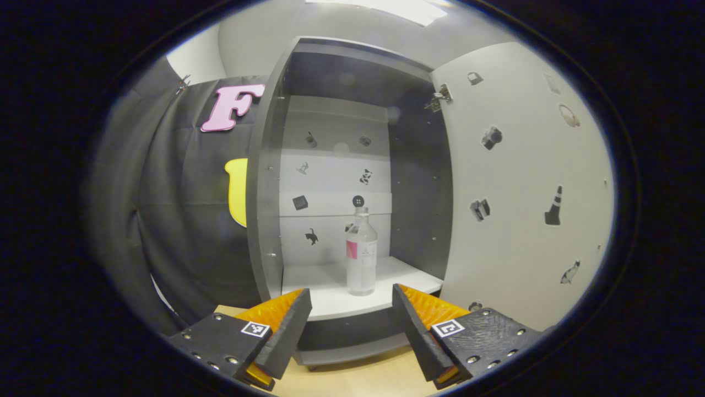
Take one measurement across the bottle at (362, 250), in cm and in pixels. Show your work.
Real size ≈ 1.8 cm
Endpoints: (346, 250), (377, 250)
Size in the image = 377 - 346 = 31 px
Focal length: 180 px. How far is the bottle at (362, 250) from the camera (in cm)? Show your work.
Distance = focal length * real size / size in the image = 180 * 1.8 / 31 = 10.5 cm
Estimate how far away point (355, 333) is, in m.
0.120
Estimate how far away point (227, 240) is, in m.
0.185
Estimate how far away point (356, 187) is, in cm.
16.8
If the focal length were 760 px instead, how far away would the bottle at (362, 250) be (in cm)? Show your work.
Distance = focal length * real size / size in the image = 760 * 1.8 / 31 = 44.1 cm
